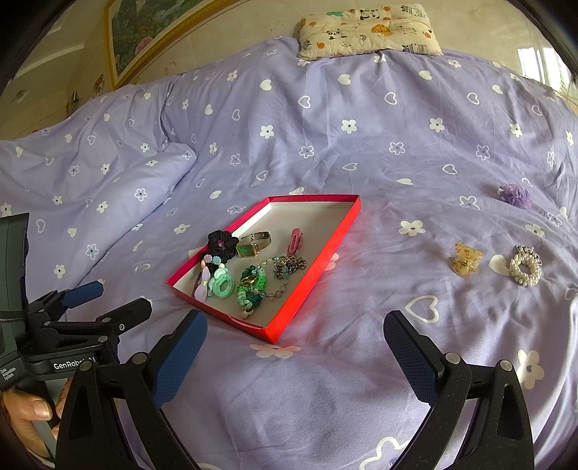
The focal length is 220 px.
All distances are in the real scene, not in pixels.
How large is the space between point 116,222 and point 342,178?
2.139 ft

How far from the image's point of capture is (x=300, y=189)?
0.512 metres

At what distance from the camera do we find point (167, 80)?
0.706 metres

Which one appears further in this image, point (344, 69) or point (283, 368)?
point (344, 69)

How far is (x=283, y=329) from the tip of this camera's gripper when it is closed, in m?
0.092

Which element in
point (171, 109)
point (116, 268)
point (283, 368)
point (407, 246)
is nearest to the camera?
point (283, 368)

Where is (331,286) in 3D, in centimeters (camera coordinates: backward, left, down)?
(-24.9, -4.3, 4.3)

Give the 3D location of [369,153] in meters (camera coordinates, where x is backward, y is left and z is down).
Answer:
(-0.508, -0.193, -0.240)

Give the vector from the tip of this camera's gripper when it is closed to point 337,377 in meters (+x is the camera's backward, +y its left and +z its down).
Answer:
(-0.012, -0.031, 0.058)

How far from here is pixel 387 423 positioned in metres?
0.101

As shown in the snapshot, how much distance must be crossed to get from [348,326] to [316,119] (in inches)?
21.42

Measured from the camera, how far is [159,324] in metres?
0.230

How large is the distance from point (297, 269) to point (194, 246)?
0.237 m

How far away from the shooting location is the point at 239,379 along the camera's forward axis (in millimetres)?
146

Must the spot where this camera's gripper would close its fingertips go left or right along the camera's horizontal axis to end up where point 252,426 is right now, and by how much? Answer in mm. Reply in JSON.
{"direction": "left", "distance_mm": 30}

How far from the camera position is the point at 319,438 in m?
0.105

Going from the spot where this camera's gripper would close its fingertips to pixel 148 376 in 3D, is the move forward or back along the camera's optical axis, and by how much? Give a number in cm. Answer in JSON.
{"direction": "back", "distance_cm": 7.4}

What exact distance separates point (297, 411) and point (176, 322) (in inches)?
7.12

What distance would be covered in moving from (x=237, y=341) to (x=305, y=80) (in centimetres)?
63.9

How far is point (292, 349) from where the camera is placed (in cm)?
18.3

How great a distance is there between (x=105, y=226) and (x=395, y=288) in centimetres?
72.2

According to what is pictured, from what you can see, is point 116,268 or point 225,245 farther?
point 116,268

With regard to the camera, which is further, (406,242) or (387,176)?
(387,176)

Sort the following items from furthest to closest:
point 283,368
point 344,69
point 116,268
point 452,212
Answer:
point 344,69 → point 116,268 → point 452,212 → point 283,368

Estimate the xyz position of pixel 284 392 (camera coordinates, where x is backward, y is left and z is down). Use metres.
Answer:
(-0.135, 0.006, 0.104)

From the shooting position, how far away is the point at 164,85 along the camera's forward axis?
0.695m

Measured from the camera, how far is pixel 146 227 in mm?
559
